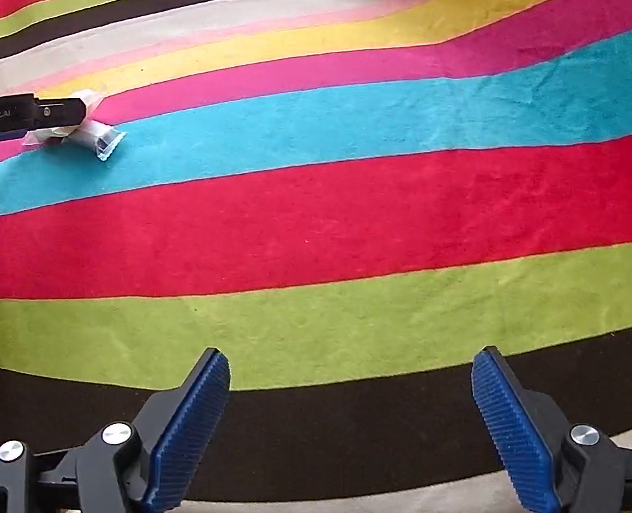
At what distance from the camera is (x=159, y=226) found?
0.199 metres

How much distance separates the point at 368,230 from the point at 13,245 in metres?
0.231

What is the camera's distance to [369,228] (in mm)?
180

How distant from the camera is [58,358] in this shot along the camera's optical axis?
169 mm

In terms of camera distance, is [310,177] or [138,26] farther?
[138,26]

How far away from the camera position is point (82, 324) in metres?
0.177

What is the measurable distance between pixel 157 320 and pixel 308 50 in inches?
8.21

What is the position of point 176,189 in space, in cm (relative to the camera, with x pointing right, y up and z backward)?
(-7.8, 3.7, -21.1)

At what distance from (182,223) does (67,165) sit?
0.126 meters

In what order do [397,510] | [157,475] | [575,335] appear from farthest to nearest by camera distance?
[575,335], [397,510], [157,475]

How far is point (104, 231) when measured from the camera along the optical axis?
0.204m

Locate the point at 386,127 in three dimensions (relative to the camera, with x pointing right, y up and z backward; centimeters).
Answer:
(3.8, 7.1, -21.0)

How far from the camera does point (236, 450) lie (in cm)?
14.0

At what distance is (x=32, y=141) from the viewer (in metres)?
0.260

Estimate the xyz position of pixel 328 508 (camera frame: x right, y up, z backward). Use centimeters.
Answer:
(0.3, -9.1, -12.4)

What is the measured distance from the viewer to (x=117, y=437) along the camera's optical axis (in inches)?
2.86

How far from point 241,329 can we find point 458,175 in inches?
5.02

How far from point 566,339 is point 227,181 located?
0.182 m

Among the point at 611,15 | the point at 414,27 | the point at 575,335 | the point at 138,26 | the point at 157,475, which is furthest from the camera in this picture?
the point at 138,26

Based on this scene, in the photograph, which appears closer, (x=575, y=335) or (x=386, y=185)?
(x=575, y=335)

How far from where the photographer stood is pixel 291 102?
0.761 feet

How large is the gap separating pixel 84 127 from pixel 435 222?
236mm

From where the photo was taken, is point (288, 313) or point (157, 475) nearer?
point (157, 475)
